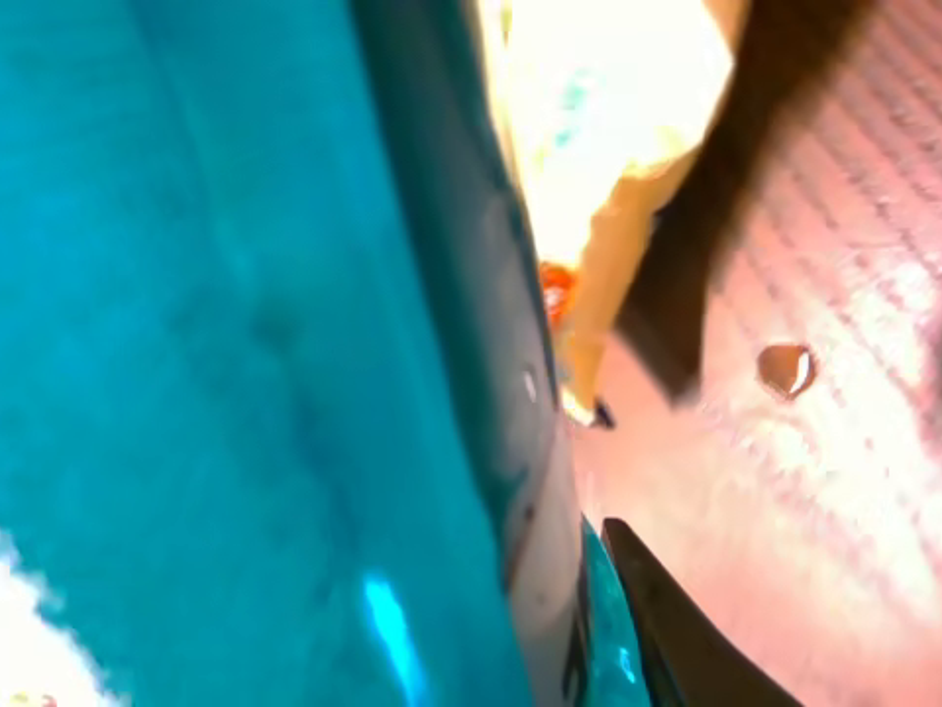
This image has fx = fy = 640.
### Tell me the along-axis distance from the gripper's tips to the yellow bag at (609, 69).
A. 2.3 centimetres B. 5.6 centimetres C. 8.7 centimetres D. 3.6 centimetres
B

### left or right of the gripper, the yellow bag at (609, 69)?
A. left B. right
B

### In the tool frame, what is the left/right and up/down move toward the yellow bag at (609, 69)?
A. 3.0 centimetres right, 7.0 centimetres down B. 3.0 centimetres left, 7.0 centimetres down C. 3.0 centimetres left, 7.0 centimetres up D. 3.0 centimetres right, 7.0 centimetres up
D

